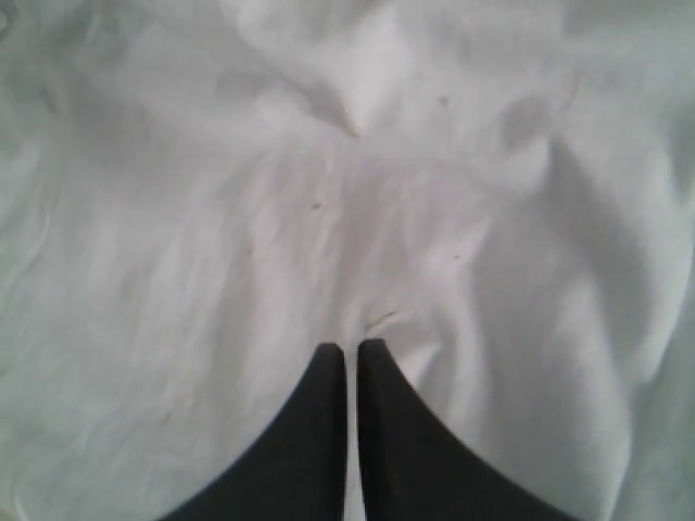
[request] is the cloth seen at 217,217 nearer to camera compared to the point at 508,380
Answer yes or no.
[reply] no
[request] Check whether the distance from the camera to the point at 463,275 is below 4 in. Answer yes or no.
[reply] no
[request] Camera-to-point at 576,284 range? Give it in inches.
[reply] 6.4 in
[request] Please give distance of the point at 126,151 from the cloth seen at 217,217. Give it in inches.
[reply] 2.4 in
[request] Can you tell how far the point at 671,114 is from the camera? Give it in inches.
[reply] 6.1 in
